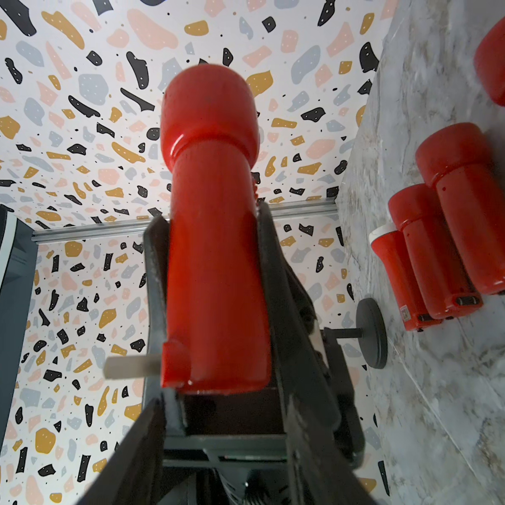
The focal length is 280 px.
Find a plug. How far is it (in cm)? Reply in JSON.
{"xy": [176, 362], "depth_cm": 8.3}
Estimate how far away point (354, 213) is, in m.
0.587
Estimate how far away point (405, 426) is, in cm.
41.5
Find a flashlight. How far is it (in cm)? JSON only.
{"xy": [210, 219], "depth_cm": 9.9}
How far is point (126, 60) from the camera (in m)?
0.453
